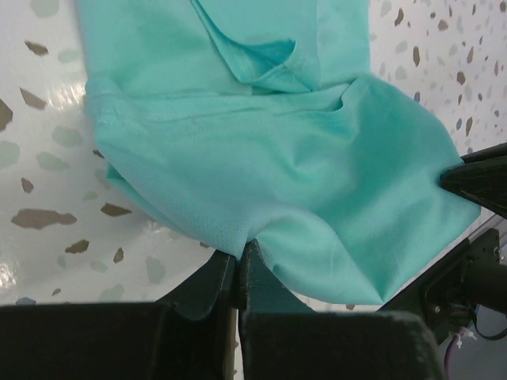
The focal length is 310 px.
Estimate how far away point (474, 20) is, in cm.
38.8
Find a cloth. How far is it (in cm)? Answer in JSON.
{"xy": [247, 126], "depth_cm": 22.4}
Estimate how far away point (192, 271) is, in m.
0.235
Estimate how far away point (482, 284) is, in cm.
40.3
